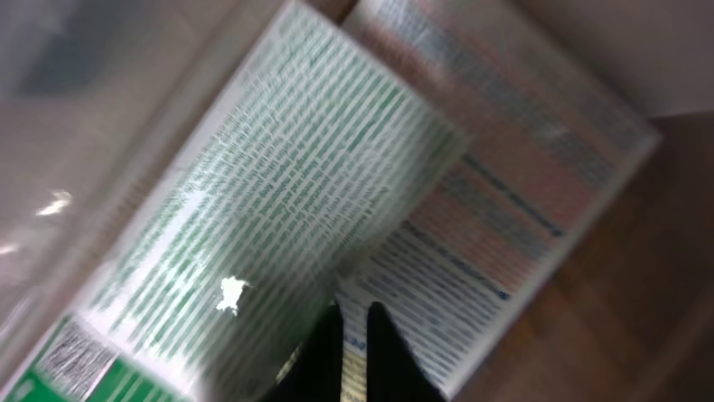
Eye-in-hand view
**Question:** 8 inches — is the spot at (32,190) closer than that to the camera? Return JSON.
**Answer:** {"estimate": true}

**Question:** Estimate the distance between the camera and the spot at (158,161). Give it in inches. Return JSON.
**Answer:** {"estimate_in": 4.5}

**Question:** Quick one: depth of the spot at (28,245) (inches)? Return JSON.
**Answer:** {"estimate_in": 4.6}

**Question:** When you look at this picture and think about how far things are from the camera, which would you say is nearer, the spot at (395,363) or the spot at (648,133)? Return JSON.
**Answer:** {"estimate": "spot at (395,363)"}

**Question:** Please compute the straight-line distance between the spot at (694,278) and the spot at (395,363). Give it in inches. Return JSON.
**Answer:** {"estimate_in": 4.9}

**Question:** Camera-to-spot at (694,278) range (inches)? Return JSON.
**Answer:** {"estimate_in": 4.9}

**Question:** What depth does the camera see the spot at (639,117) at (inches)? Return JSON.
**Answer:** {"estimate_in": 4.6}

